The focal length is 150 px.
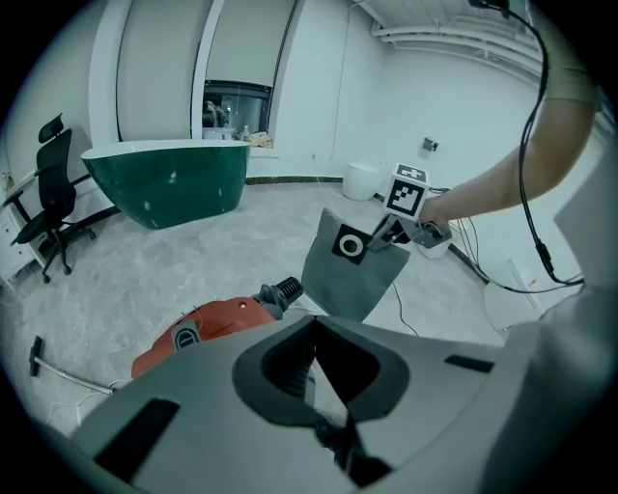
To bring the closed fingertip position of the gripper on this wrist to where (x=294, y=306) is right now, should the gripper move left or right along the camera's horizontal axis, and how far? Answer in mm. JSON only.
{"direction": "left", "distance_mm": 92}

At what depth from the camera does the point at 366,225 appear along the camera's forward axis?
141.6 cm

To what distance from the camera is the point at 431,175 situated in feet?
4.825

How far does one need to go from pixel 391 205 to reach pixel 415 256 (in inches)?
50.63

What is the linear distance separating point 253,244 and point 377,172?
5.766 ft

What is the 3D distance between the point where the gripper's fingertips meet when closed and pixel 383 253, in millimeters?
268

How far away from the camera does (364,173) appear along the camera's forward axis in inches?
64.25

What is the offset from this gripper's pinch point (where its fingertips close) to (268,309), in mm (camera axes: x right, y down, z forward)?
(-82, 55, 123)

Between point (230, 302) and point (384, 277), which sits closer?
point (230, 302)

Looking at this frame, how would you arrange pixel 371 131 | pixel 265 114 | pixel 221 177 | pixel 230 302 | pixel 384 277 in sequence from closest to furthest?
1. pixel 230 302
2. pixel 384 277
3. pixel 221 177
4. pixel 265 114
5. pixel 371 131

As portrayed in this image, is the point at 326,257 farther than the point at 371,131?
No

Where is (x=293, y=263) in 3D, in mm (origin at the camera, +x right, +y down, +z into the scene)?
(-111, 105, 847)

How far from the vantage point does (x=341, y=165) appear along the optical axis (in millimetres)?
2165

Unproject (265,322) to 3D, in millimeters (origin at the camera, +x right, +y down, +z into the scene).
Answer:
(-65, 106, 183)

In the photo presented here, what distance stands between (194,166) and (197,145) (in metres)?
0.459

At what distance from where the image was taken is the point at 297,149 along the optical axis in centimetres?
164.8

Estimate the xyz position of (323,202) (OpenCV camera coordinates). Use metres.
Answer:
(0.134, -0.499, 1.611)

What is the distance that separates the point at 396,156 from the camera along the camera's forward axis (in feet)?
5.662

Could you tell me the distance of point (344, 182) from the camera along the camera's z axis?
1.863 meters

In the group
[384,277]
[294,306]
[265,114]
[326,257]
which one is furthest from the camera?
[265,114]

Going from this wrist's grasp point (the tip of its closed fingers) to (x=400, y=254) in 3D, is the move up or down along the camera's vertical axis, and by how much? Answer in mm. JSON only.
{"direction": "up", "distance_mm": 35}

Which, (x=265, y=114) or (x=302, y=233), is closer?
(x=302, y=233)

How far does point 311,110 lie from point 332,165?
868mm

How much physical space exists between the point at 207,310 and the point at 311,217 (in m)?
1.175

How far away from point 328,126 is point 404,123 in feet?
3.483

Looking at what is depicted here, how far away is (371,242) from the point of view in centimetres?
32.1

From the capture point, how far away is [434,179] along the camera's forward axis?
4.798 feet
